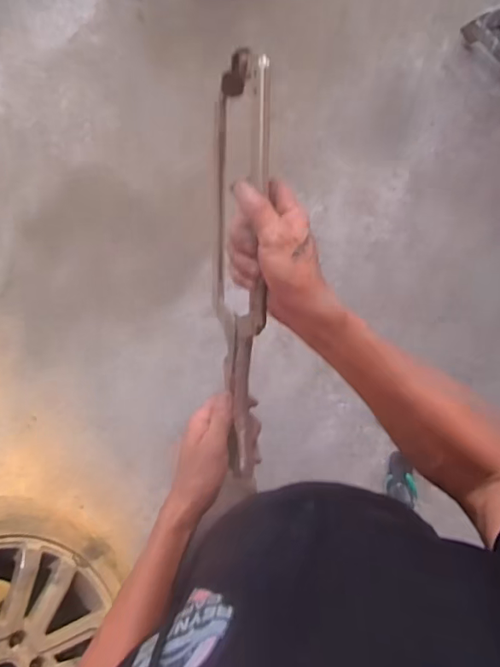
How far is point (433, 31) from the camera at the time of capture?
1727 mm

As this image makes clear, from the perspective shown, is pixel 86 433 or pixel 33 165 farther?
pixel 33 165

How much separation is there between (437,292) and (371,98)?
75.3cm

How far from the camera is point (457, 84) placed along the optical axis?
5.514 feet

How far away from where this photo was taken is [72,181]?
5.338 feet

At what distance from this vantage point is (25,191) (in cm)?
163.1

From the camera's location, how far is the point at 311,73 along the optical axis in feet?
5.660

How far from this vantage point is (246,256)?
442 mm

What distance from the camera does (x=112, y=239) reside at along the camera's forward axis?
62.94 inches

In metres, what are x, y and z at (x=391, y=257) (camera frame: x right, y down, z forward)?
(0.454, -0.245, 1.544)

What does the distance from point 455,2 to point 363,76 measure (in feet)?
1.461

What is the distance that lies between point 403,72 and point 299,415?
4.135 feet

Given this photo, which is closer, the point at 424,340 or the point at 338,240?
the point at 424,340

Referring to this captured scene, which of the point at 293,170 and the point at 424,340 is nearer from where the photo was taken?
the point at 424,340

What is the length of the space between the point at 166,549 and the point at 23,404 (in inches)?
46.40

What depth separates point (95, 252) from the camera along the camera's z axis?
158.2 cm

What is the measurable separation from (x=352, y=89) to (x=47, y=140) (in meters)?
1.083

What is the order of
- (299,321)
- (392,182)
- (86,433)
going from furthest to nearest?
(392,182) > (86,433) > (299,321)

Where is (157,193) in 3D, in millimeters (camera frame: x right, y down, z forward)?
(-312, -473, 1622)

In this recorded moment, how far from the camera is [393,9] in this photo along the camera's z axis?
1.772 metres

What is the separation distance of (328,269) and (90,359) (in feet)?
2.758

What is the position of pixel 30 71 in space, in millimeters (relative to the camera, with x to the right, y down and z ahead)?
(-762, -910, 1672)

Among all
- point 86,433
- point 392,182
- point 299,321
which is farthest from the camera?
point 392,182
